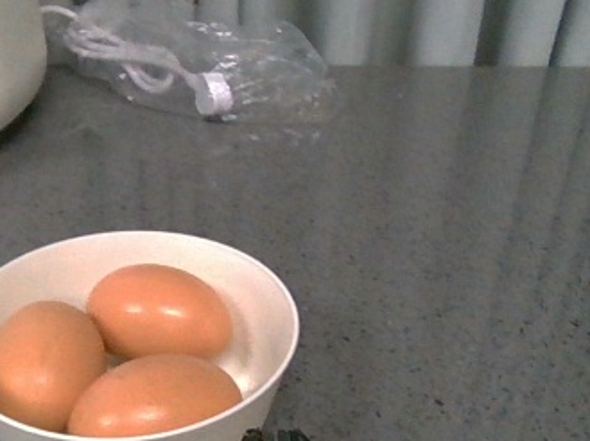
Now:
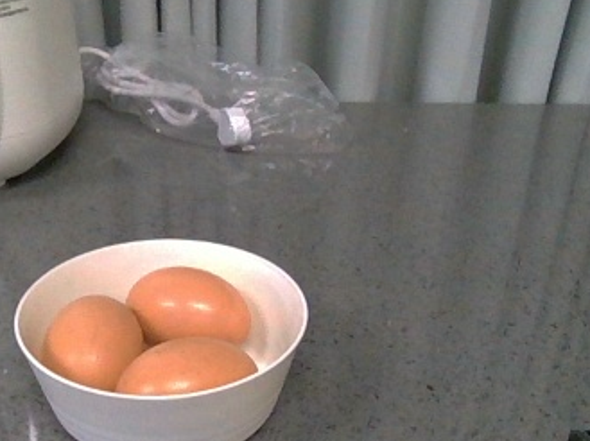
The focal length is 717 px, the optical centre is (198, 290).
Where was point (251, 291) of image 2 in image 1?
[233, 292]
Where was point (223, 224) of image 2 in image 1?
[201, 206]
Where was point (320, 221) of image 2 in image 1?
[308, 201]
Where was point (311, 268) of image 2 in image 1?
[299, 256]
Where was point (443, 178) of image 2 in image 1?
[443, 150]
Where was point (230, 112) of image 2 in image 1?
[208, 77]
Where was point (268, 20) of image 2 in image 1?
out of view
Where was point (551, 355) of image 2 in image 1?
[574, 360]
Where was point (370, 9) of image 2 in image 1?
out of view
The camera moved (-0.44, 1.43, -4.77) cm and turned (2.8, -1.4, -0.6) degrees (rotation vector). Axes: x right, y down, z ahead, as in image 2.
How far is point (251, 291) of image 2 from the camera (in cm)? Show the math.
Match in image 1: (233, 292)
Lens distortion: small
Without the rotation = (233, 292) rotated by (-2.8, 1.4, 0.6) degrees = (250, 328)
Parallax in y = 328 - 291 = 37 px
Pixels from centre = 328 - 290 = 38 px
Depth = (focal length × move down - pixels from centre × move ahead) / parallax = (717 × 1.43 - 38 × (-4.77)) / 37 = (1025.31 - (-181.26)) / 37 = 1206.57 / 37 = 32.6 cm
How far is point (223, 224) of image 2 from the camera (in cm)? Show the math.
Match in image 1: (201, 206)
Lens distortion: small
Without the rotation = (201, 206) rotated by (-2.8, 1.4, 0.6) degrees = (219, 241)
Parallax in y = 241 - 224 = 17 px
Pixels from centre = 241 - 290 = -49 px
Depth = (focal length × move down - pixels from centre × move ahead) / parallax = (717 × 1.43 - (-49) × (-4.77)) / 17 = (1025.31 - 233.73) / 17 = 791.58 / 17 = 46.6 cm
